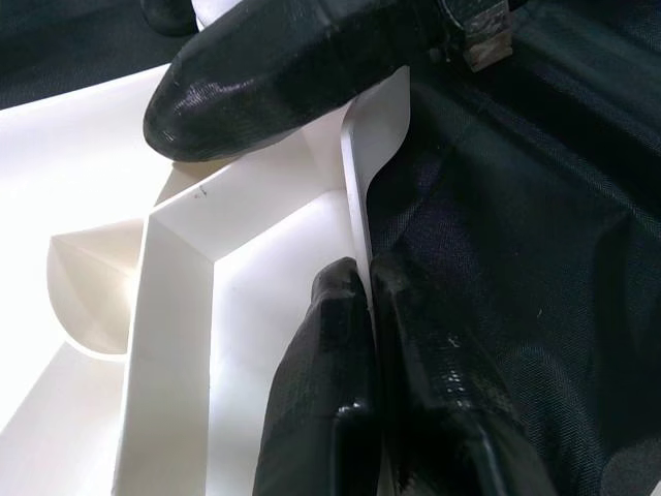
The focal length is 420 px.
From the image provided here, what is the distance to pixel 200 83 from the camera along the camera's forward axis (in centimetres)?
9.0

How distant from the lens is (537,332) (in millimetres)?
136

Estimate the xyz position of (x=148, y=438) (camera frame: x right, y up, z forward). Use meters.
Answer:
(-0.046, -0.047, 0.102)

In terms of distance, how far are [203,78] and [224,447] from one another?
0.10 meters

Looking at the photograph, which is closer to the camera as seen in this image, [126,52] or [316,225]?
[316,225]

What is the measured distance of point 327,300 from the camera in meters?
0.07

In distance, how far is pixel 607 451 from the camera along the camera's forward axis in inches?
4.67

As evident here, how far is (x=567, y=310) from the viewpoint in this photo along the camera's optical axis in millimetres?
138

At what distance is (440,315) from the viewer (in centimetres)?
6.7

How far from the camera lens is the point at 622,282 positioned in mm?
141

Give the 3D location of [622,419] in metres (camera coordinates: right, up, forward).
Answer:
(0.085, -0.051, 0.123)

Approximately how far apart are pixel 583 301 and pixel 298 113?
112mm

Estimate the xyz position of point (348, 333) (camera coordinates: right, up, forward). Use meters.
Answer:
(0.002, -0.014, 0.066)

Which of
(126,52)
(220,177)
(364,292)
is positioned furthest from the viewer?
(126,52)

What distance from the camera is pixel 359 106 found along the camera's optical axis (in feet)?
0.38

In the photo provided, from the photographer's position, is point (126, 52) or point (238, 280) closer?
point (238, 280)

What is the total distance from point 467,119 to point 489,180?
30 mm

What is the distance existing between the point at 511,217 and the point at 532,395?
0.06 metres

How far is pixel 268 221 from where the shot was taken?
15.4 centimetres

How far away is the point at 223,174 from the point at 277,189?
0.02m

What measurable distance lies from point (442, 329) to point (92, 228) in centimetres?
12.6

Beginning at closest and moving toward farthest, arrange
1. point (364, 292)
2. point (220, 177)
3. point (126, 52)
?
point (364, 292) < point (220, 177) < point (126, 52)
